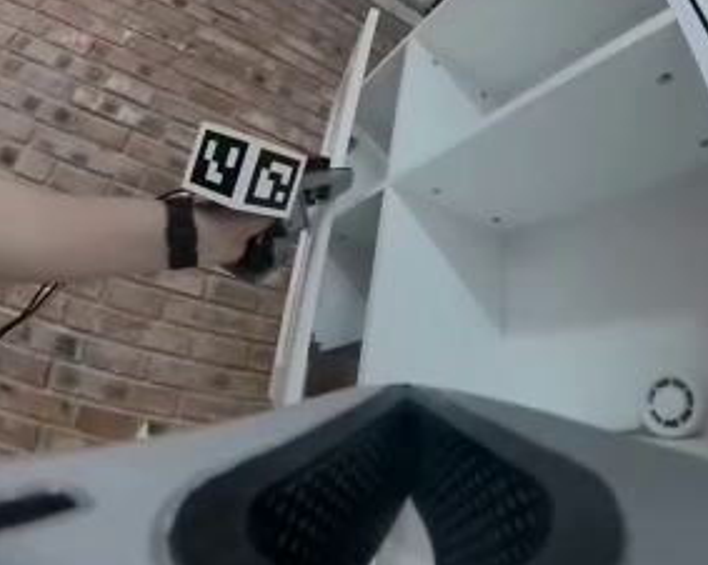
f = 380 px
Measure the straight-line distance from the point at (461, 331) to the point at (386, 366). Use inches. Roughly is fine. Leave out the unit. 5
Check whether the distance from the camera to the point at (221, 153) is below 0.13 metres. No.
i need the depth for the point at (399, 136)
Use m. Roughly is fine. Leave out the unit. 0.52
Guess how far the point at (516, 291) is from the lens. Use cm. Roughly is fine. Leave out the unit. 56
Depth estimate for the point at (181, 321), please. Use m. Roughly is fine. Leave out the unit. 0.74
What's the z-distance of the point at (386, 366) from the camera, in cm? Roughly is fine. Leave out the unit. 46
